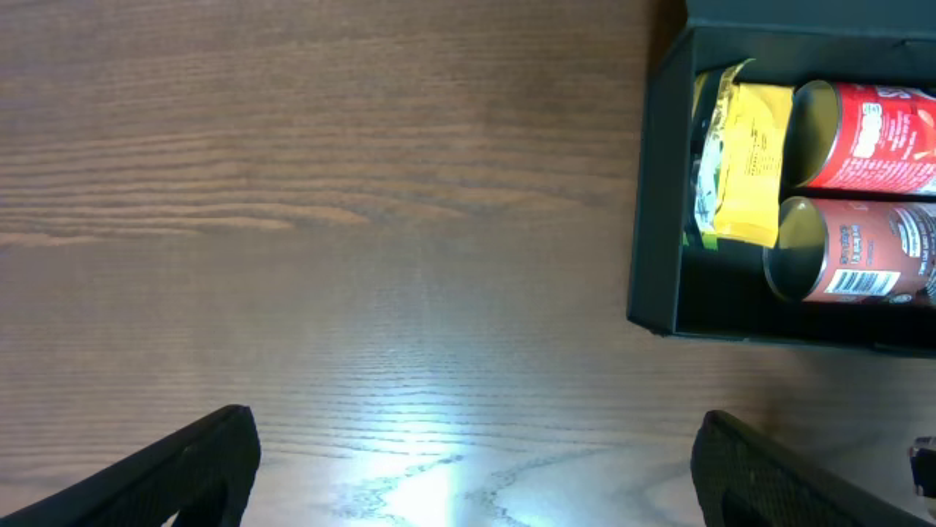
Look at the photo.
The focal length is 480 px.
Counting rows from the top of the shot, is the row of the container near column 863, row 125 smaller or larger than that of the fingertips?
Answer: The row number is smaller for the container near column 863, row 125.
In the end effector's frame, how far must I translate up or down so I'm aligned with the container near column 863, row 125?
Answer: It's 2.4 cm up in the gripper's frame.
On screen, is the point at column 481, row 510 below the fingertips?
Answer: Yep.
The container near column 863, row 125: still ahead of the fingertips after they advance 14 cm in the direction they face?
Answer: yep
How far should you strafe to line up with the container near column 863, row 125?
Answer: Estimate: 23.1 cm to the right.
